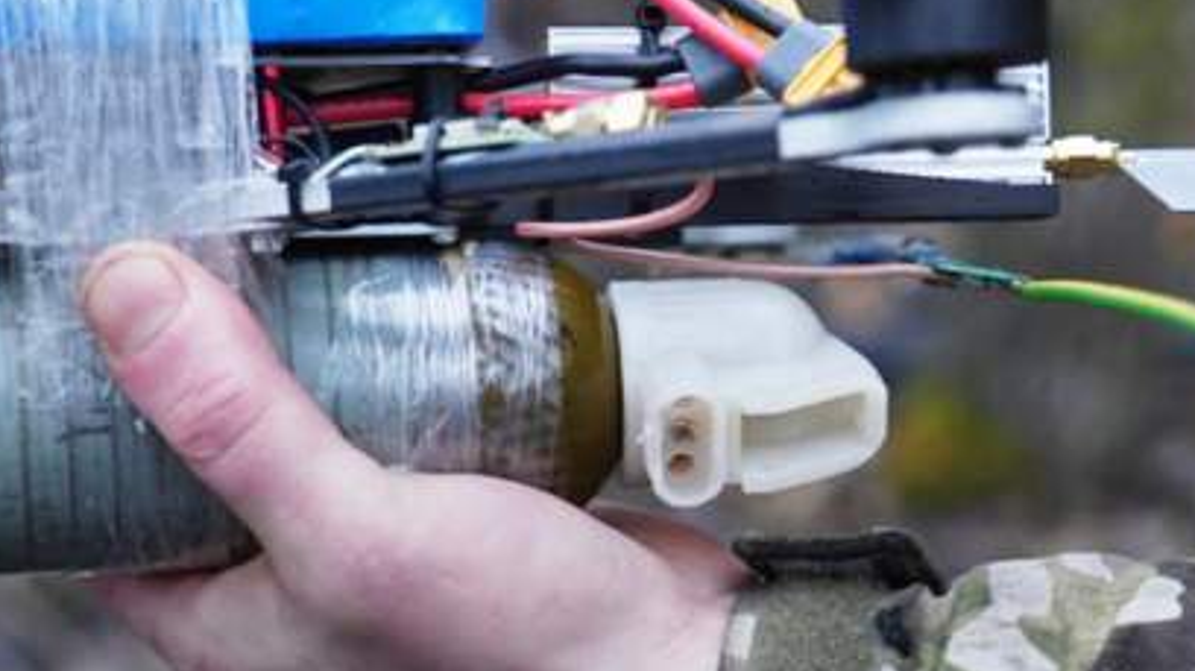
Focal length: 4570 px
What's the range from the camera to the white plastic connector at pixel (739, 391)? Answer in mm. Use a full sentence.
The white plastic connector at pixel (739, 391) has a depth from the camera of 865 millimeters.

Range to the yellow and green wire at pixel (1175, 320)? Answer in mm. Use a full sentence.
In this image, the depth of the yellow and green wire at pixel (1175, 320) is roughly 927 millimeters.

What's the distance to the point at (710, 4) from the camera position? Answer in mm. Use a full sentence.
The point at (710, 4) is at a depth of 913 millimeters.

Checking: how far is the point at (505, 534) from my camera right now? Answer in mm. Use a full sentence.
Measured from the camera, the point at (505, 534) is 828 millimeters away.

What's the depth to the point at (493, 572)? Answer in mm. Use a full sentence.
The point at (493, 572) appears at a camera distance of 825 millimeters.

Quick one: depth of the point at (86, 139)? Answer in mm. Use a full sentence.
The depth of the point at (86, 139) is 857 millimeters.

Give me the direct distance from the white plastic connector at pixel (739, 391) to the yellow and green wire at pixel (1175, 320). Answer in mm. Use a full sentence.
The direct distance between the white plastic connector at pixel (739, 391) and the yellow and green wire at pixel (1175, 320) works out to 110 millimeters.

